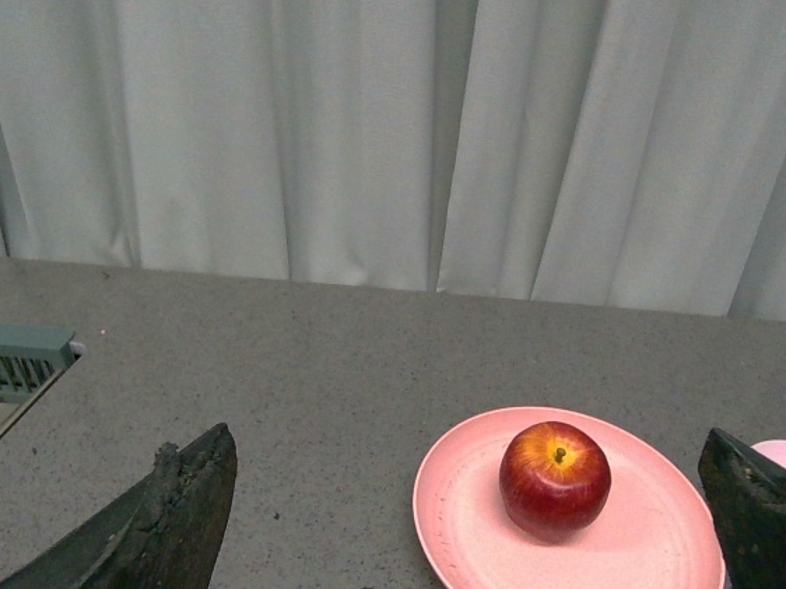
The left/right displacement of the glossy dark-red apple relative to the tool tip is 8.9 centimeters right.
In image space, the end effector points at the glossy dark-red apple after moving down.
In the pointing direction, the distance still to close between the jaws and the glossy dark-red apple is 21.4 centimeters.
